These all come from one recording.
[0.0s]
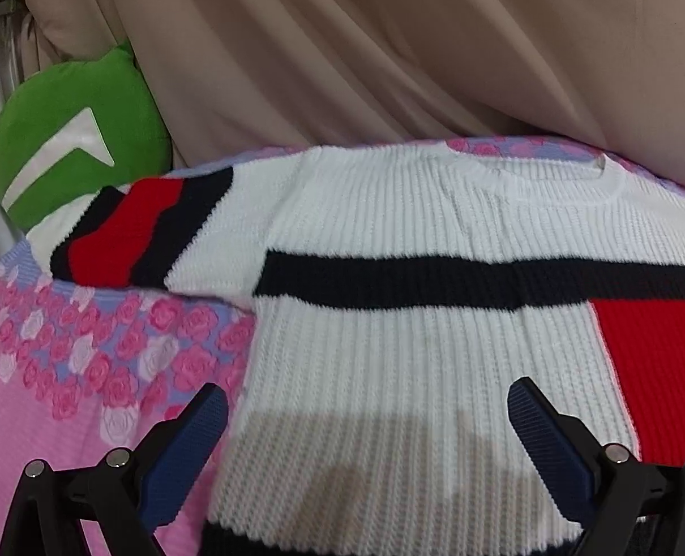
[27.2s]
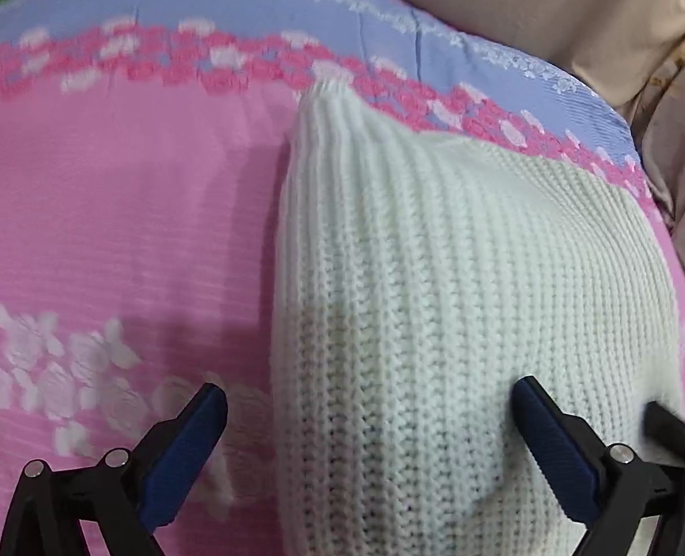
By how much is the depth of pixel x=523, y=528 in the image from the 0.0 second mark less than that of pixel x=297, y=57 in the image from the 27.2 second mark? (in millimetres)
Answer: 136 millimeters
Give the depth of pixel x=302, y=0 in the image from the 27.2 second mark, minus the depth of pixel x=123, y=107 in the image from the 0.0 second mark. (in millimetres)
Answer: -66 millimeters
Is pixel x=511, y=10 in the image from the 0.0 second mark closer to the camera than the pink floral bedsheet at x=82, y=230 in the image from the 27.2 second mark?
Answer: No
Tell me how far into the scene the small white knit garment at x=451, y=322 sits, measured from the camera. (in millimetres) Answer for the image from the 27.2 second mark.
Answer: 100 millimeters
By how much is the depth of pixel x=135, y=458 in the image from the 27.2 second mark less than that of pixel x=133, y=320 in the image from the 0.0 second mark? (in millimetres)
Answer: 151 millimeters
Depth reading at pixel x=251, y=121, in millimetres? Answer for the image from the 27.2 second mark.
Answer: 192 millimeters
